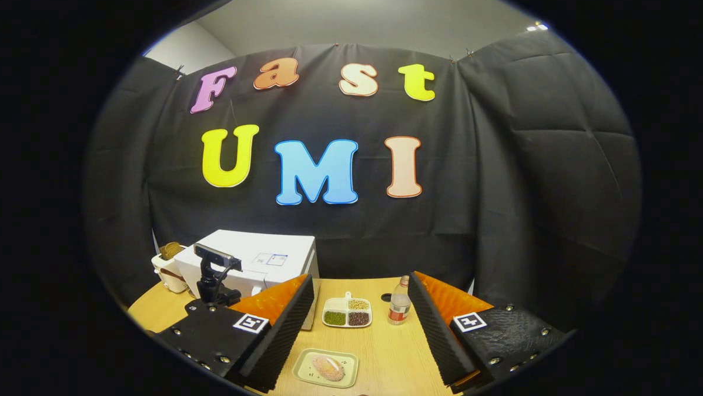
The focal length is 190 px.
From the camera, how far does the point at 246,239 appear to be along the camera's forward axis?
0.548 metres

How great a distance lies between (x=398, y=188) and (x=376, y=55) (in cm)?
78.7

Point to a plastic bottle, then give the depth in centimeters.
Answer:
(399, 303), 40.5 centimeters

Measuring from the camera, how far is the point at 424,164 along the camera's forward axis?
2.474ft

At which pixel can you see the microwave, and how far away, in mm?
(260, 256), 443 mm

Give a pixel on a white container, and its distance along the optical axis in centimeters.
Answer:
[337,318], 46.5 centimeters

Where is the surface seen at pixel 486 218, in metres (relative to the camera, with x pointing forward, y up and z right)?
(0.590, -0.093, 0.528)

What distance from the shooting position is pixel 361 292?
0.615 meters

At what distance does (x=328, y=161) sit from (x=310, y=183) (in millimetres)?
124

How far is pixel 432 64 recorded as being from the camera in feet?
2.288

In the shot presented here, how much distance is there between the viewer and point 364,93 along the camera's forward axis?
69.9 cm

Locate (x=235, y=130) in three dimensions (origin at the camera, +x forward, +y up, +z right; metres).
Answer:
(0.660, 0.332, -0.516)

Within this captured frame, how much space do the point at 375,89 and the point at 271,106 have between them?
46.9 centimetres

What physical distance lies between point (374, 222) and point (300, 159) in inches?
16.71

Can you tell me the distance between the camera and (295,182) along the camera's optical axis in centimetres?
73.0

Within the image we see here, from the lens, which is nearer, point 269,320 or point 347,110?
point 269,320

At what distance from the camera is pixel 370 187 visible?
0.754 meters

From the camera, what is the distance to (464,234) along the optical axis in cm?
71.7

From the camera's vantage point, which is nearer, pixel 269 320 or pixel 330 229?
pixel 269 320

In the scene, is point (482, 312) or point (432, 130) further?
point (432, 130)

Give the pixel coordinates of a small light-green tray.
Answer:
(327,366)
